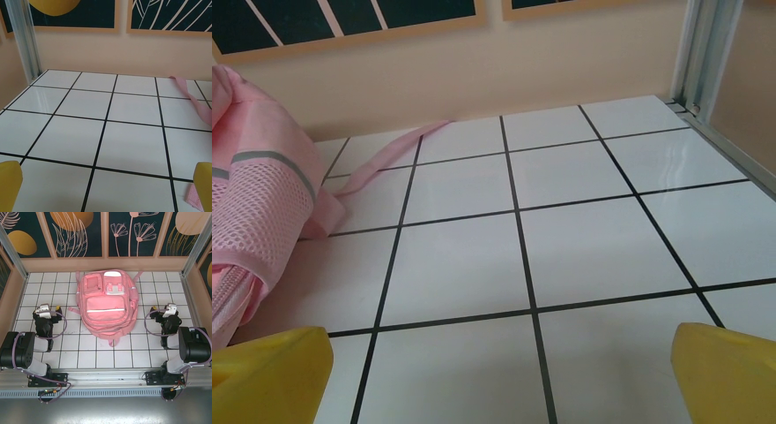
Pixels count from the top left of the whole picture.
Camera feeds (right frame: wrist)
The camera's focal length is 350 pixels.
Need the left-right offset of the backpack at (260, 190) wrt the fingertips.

Best guess: 5.6 in to the left.

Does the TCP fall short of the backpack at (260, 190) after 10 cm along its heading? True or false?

True

